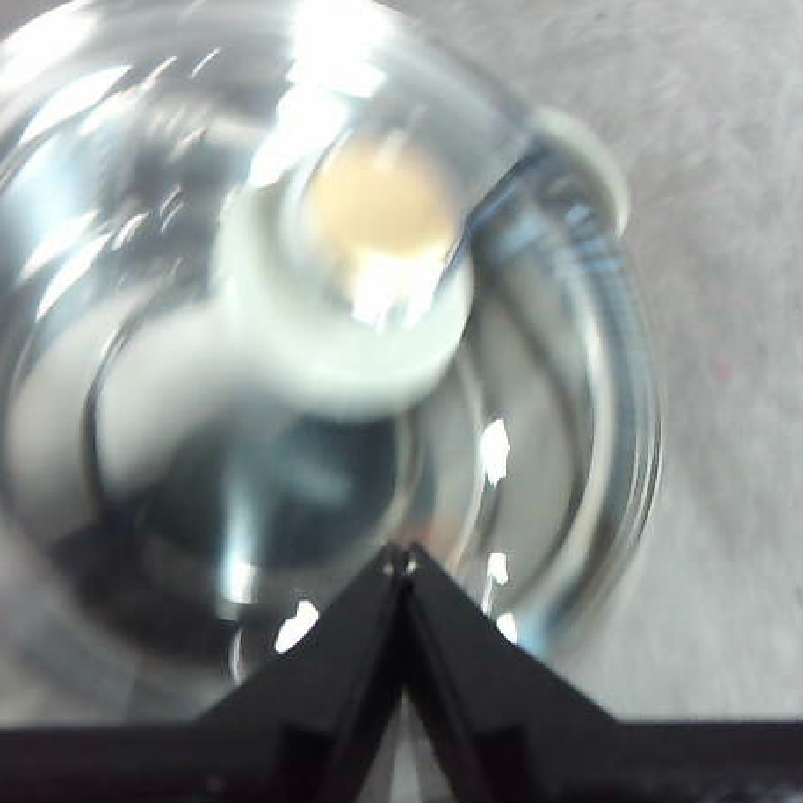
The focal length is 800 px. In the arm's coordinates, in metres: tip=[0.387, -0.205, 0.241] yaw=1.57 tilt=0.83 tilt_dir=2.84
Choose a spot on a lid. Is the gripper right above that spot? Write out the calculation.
Lid: at (81, 420)
Where the gripper would land: (231, 692)
Gap right in the image ≈ -0.068 m
Gap up in the image ≈ 0.085 m
Image right, in the arm's axes = (cos(yaw), sin(yaw)) = (cos(1.57), sin(1.57)) = (0.001, 1.000)
Image up, in the arm's axes = (-sin(yaw), cos(yaw)) = (-1.000, 0.001)
Move = gap right × image right + gap up × image up = -0.068 × (0.001, 1.000) + 0.085 × (-1.000, 0.001) = (-0.085, -0.068) m
Target = tip + move = (0.387, -0.205) + (-0.085, -0.068) = (0.302, -0.273) m
Length of the move = √((-0.085)² + (-0.068)²) = 0.109 m
Lined up (within 0.02 m)? 0.109 ≥ 0.02, so no
